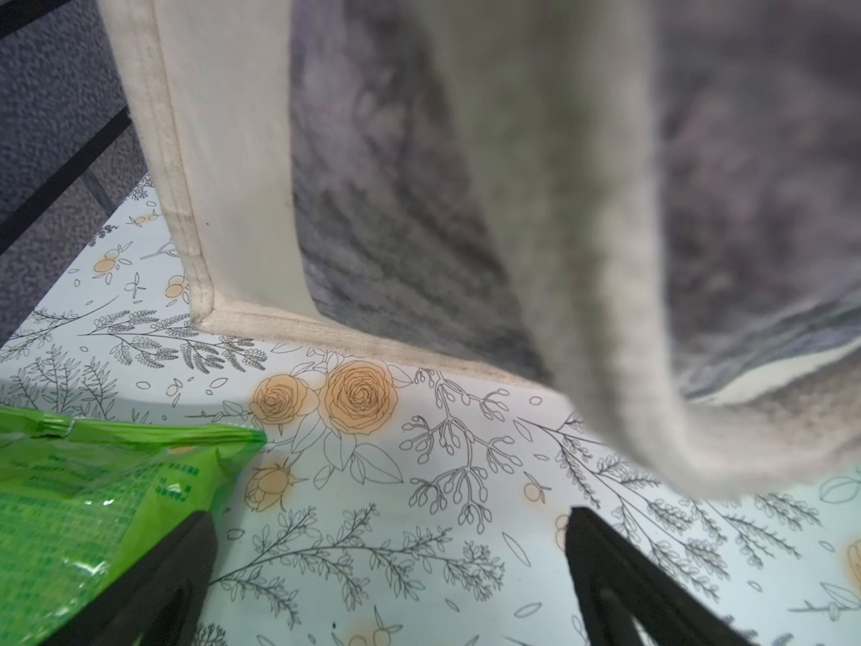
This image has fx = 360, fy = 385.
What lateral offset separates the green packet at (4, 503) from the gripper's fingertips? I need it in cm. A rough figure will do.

left 11

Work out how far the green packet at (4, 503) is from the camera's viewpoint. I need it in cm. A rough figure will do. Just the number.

11

